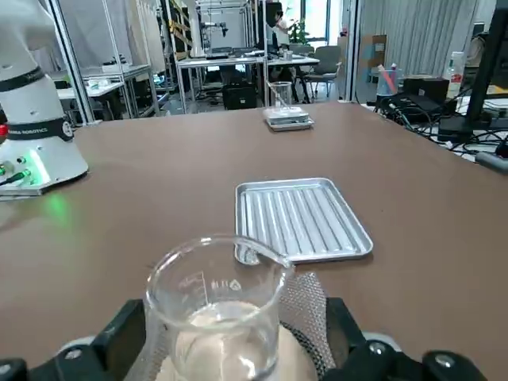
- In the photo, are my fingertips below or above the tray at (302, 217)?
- The fingertips appear below the tray at (302, 217) in the photo.
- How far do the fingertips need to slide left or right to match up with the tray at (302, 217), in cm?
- It's 8.8 cm right.
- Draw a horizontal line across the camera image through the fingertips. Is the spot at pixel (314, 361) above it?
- No.
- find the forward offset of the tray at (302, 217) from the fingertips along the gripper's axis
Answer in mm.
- 365 mm or so.
